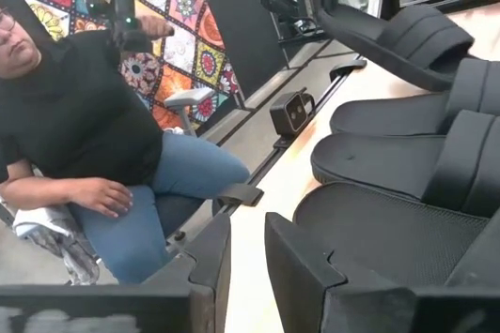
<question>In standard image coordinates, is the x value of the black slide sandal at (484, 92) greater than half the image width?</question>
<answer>yes</answer>
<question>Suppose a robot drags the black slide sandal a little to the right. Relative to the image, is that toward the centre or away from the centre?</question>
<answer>away from the centre</answer>
